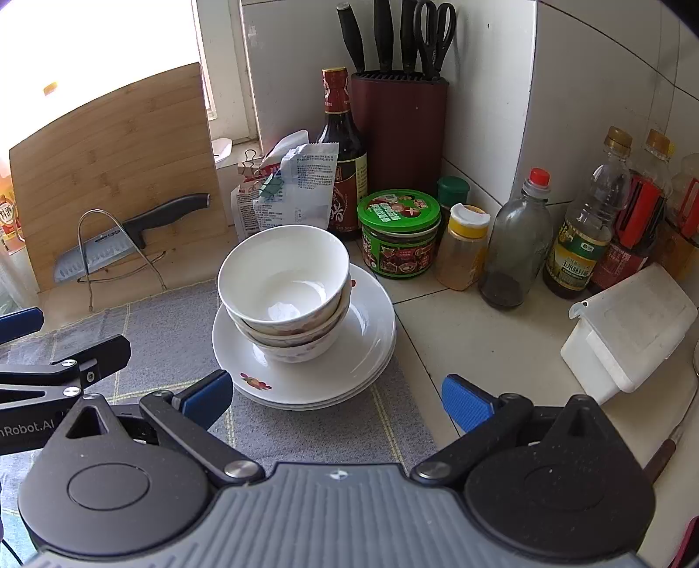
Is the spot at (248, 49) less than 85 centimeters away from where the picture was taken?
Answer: Yes
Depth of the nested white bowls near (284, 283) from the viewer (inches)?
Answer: 12.0
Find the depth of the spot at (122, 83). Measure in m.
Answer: 0.427
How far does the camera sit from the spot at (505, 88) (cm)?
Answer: 26.0
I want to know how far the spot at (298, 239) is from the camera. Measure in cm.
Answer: 29.7
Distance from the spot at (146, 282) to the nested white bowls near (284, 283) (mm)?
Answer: 282
